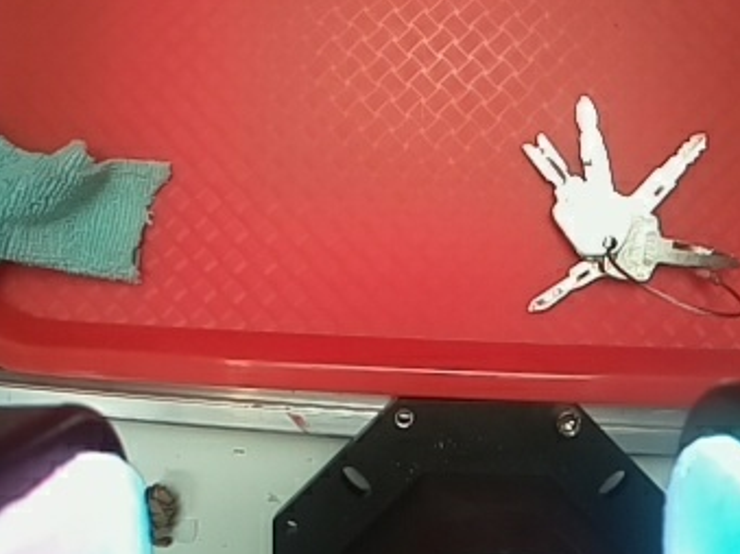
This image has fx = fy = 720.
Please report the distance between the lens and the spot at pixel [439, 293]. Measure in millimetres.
approximately 283 mm
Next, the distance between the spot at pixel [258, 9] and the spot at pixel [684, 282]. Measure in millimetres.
approximately 198 mm
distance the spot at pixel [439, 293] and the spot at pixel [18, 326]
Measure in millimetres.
approximately 165 mm
